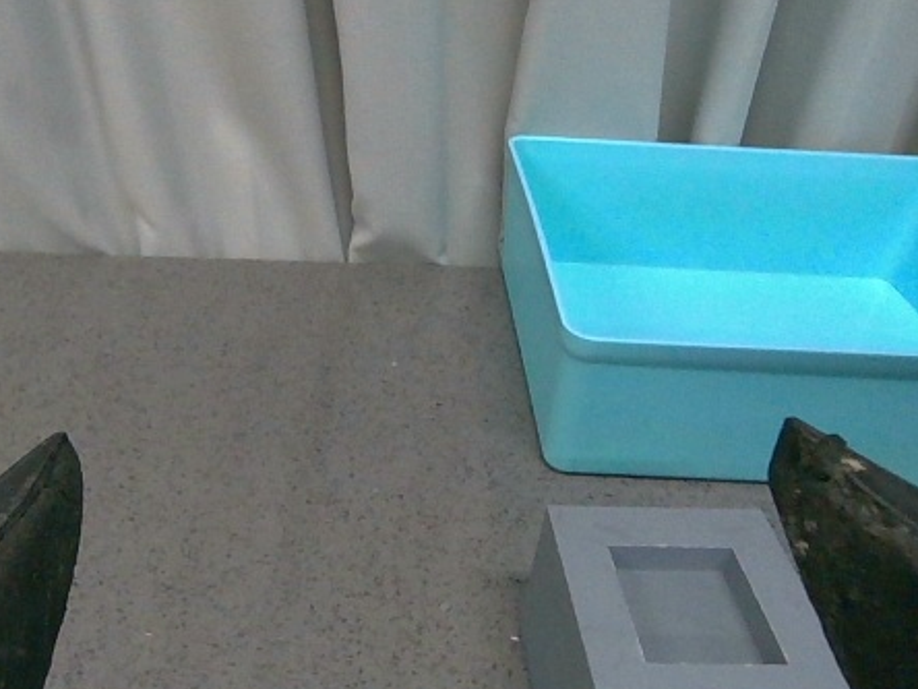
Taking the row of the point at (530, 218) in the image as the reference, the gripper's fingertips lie below it.
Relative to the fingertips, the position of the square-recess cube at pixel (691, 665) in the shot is lower.
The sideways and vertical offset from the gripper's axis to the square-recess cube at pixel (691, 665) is 11 cm to the right and 18 cm down.
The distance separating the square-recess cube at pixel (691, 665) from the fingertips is 24 cm.
